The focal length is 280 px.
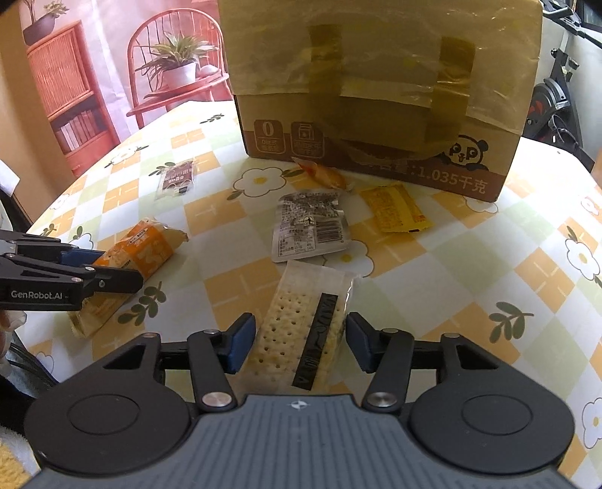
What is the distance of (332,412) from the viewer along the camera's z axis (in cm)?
5.2

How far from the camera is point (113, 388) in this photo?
51 millimetres

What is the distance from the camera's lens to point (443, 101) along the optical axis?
0.596ft

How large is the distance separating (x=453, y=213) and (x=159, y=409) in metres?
0.27

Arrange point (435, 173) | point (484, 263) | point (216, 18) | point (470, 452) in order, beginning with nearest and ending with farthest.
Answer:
1. point (470, 452)
2. point (484, 263)
3. point (435, 173)
4. point (216, 18)

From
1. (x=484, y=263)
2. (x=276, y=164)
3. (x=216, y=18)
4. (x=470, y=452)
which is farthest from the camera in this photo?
(x=216, y=18)

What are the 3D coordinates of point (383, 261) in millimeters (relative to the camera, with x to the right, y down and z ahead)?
(64, 10, 207)

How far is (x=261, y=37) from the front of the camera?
212 millimetres

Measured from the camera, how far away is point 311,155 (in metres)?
0.30

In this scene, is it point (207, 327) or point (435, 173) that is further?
point (435, 173)

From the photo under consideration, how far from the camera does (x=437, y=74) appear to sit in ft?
0.60

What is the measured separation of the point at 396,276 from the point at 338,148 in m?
0.15

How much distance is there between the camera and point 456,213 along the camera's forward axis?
24.0 centimetres

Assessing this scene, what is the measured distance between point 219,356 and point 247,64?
0.27m

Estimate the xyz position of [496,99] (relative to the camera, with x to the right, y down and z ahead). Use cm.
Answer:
(16.9, -12.8, 17.3)

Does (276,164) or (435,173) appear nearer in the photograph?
(435,173)

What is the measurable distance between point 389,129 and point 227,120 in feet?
1.02

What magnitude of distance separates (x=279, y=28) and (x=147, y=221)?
0.21 meters

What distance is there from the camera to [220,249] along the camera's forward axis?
233 millimetres

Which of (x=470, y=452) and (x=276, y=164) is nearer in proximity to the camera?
(x=470, y=452)

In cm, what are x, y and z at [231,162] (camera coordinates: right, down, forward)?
(-8.4, -10.7, 33.4)

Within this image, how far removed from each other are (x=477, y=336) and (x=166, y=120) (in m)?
0.62

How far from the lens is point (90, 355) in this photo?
165mm
